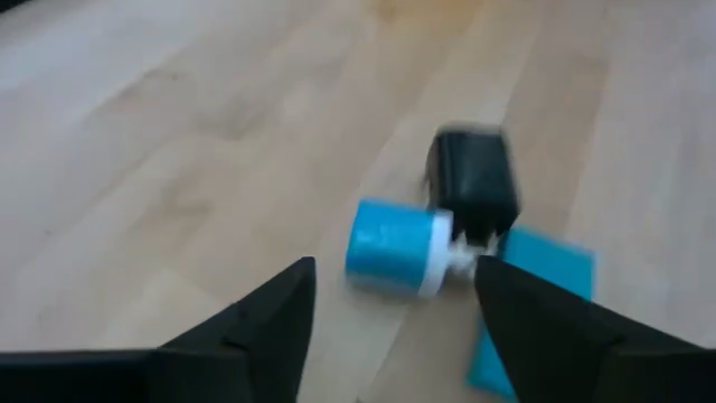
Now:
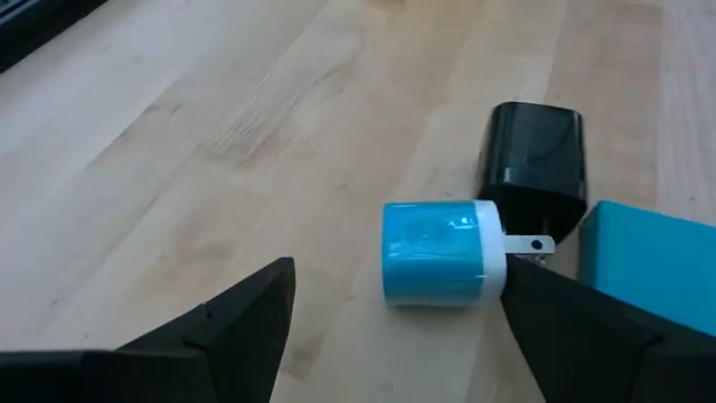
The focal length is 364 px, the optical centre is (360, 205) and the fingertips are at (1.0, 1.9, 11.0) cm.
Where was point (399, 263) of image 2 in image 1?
[365, 252]
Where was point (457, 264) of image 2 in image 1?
[408, 260]
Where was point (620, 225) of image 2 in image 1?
[524, 248]
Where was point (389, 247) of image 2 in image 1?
[357, 237]
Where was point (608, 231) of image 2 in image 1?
[515, 251]
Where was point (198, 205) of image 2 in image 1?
[187, 166]
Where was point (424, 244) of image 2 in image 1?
[387, 240]
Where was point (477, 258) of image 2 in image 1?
[424, 257]
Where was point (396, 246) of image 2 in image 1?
[364, 238]
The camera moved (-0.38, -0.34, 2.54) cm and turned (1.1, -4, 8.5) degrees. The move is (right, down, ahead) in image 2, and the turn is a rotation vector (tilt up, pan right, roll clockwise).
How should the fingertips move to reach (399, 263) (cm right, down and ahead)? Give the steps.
Match in image 1: (365, 252)
Lens distortion: small
Corrected for the turn = (365, 252) rotated by (-1.1, 4, -8.5) degrees = (398, 256)
Parallax in y = 256 - 263 = -7 px, too small to triangulate
Depth ≈ 10.4 cm
Right of the camera = (x - centre x) * depth / focal length = (399 - 360) * 10.4 / 364 = 1.1 cm
Down from the camera = (y - centre y) * depth / focal length = (263 - 205) * 10.4 / 364 = 1.7 cm
From the fingertips = (right, down, depth) - fingertips = (1.1, 1.7, 10.4) - (1.0, 1.9, 11.0) = (0.1, -0.2, -0.6) cm
Between the fingers? yes
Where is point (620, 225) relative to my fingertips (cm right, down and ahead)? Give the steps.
Match in image 1: (524, 248)
Lens distortion: small
Corrected for the turn = (524, 248) rotated by (-1.1, 4, -8.5) degrees = (561, 229)
Parallax in x = 561 - 620 = -59 px
Pixels from centre = 561 - 360 = 201 px
Depth = (focal length * move right - pixels from centre * move ahead) / parallax = (364 * (-0.38) - 201 * 2.54) / (-59) = (-138.32 - 510.54) / (-59) = -648.86 / (-59) = 11.0 cm
Right of the camera = (x - centre x) * depth / focal length = (620 - 360) * 11.0 / 364 = 7.9 cm
Down from the camera = (y - centre y) * depth / focal length = (225 - 205) * 11.0 / 364 = 0.6 cm
From the fingertips = (right, down, depth) - fingertips = (7.9, 0.6, 11.0) - (1.0, 1.9, 11.0) = (6.9, -1.3, 0.0) cm
Between the fingers? no
